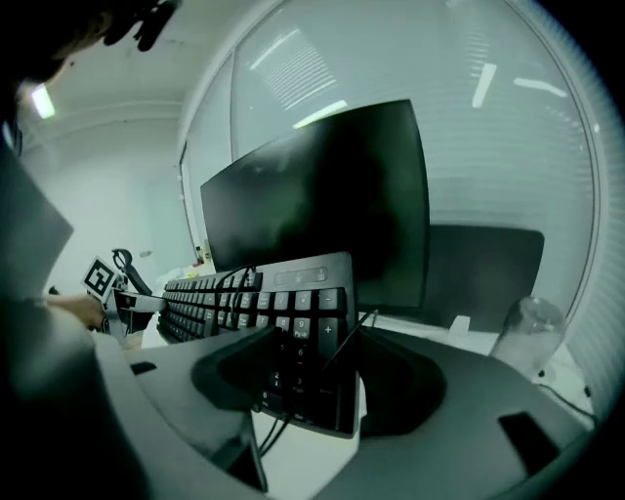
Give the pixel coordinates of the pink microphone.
not in frame
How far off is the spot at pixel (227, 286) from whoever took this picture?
4.8 inches
